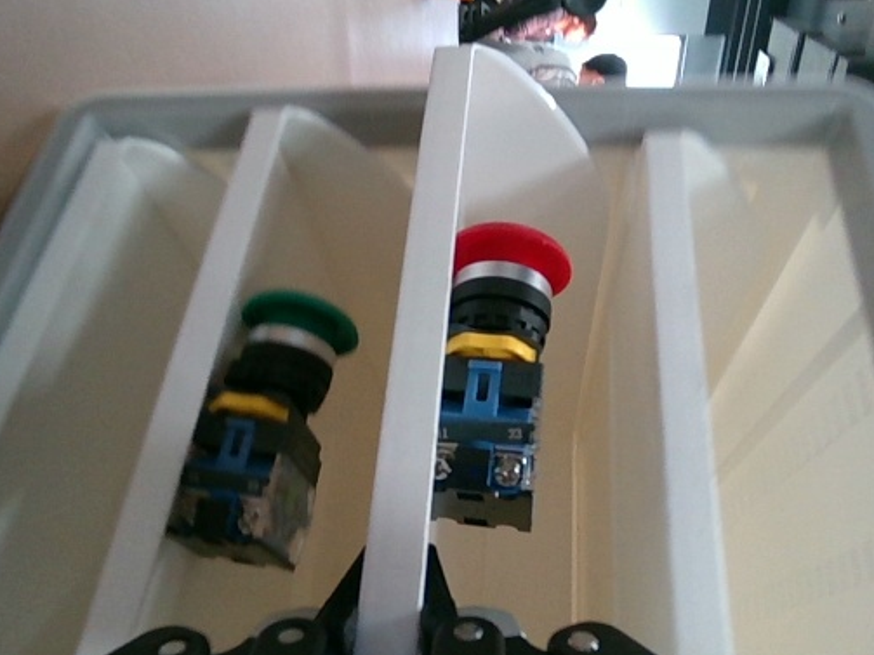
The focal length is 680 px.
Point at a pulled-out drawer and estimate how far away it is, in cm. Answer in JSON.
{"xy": [87, 218], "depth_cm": 23.2}
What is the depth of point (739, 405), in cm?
28.6
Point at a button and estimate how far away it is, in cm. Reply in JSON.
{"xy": [490, 381], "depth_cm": 16.4}
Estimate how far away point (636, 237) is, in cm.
21.9
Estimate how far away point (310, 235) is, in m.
0.26
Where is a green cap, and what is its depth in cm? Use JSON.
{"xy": [301, 315], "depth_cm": 20.3}
